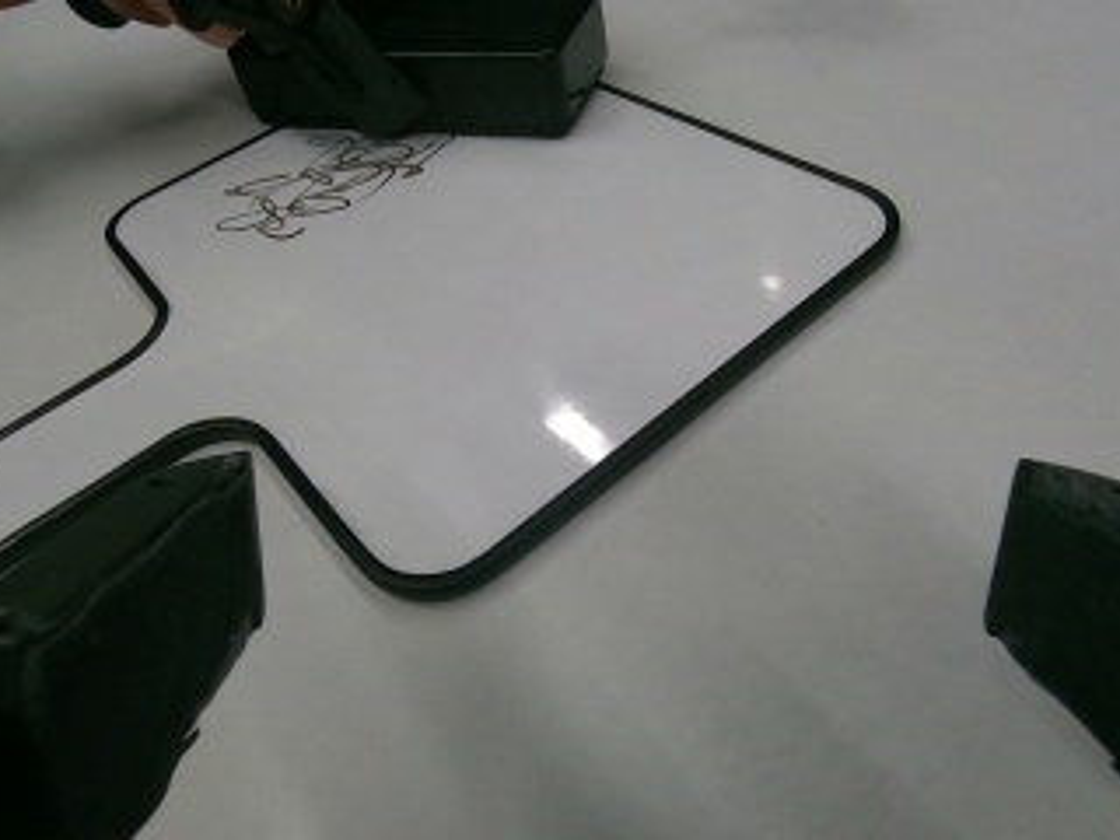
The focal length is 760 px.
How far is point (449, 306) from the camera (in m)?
0.201
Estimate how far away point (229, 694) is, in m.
0.143
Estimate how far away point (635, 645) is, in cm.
13.8
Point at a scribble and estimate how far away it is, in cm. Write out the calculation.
Position in the image: (358, 166)
Edge pixels: (223, 230), (397, 140)
Span in the image = sqrt((397 - 223)^2 + (230 - 140)^2) = 196 px
True span: about 6.6 cm
Distance from the camera = focal length * true span / span in the image = 760 * 6.6 / 196 = 25.6 cm
